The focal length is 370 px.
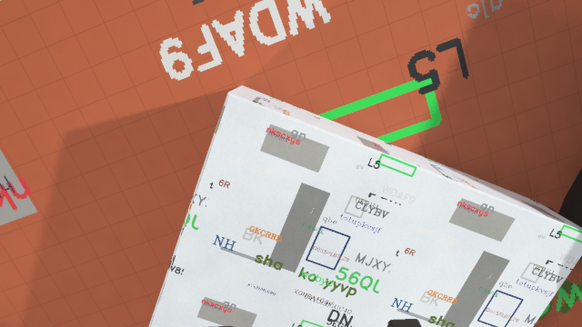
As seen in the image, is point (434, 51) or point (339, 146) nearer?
point (339, 146)

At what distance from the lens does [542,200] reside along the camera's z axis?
159mm

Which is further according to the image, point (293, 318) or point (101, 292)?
point (101, 292)

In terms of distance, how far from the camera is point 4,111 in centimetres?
15.1

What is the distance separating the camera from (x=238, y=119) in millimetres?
116

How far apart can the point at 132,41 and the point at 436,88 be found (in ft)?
0.398

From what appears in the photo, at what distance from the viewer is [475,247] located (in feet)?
0.420

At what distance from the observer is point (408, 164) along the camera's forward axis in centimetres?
12.0

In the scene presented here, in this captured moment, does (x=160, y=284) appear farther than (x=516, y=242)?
Yes

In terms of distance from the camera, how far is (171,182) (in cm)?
15.8

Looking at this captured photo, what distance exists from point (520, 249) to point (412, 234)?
0.127ft

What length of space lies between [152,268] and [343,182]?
10.4 centimetres

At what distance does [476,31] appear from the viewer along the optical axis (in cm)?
14.1

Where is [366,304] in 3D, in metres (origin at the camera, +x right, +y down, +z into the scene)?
(0.028, 0.052, 0.135)

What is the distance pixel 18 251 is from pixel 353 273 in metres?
0.152

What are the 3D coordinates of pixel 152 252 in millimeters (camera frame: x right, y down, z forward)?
(-63, 41, 168)

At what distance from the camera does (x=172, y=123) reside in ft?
0.497
